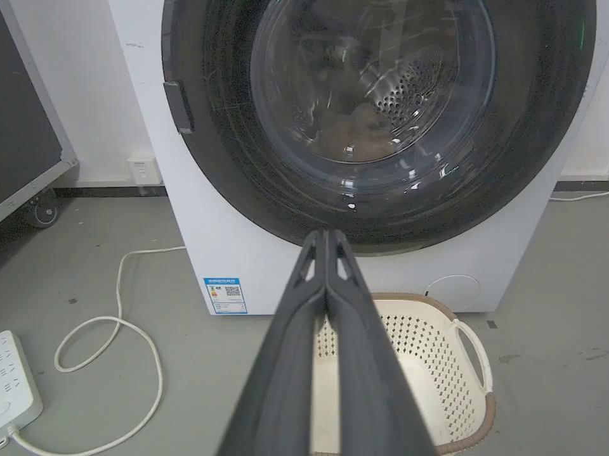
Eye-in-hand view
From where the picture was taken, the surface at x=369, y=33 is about 37.2 cm away.
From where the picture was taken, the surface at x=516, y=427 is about 47.8 cm away.
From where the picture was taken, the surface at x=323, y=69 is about 40.6 cm away.
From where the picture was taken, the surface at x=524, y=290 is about 70.0 cm away.
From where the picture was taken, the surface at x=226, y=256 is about 56.9 cm away.
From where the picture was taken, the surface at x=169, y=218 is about 105.4 cm away.
